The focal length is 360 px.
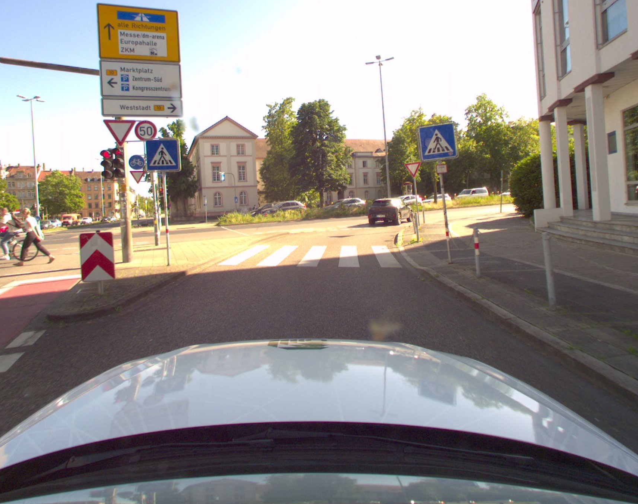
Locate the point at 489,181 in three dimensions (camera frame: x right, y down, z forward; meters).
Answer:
(36.16, -15.20, 79.15)

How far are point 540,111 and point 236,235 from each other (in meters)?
13.9

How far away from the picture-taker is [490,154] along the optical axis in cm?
6219

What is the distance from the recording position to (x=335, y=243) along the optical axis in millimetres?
13329

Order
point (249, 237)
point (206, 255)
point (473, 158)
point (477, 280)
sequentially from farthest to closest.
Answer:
point (473, 158) > point (249, 237) > point (206, 255) > point (477, 280)

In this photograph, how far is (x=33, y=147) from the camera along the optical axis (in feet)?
115

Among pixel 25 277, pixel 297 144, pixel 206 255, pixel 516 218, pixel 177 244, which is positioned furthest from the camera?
pixel 297 144

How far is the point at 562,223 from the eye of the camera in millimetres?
12021

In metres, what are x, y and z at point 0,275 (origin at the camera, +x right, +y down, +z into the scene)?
(-8.07, 0.60, 8.72)

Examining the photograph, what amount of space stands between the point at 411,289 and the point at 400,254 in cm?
429

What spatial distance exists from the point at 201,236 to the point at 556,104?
15.5m

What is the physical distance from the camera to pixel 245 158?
56005 millimetres

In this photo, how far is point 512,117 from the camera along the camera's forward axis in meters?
73.1

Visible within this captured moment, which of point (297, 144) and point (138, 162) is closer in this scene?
point (138, 162)

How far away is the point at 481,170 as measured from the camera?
75.0 m

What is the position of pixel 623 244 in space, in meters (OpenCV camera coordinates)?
(6.06, -0.20, 7.80)

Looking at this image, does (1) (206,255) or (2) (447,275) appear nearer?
(2) (447,275)

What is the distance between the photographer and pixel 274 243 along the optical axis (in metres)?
13.4

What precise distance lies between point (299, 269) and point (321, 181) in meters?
47.2

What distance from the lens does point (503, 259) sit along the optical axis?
8.37 m

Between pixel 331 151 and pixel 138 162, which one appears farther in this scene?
pixel 331 151

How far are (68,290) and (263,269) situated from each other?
3897 mm

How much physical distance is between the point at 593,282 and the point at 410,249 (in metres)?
5.67
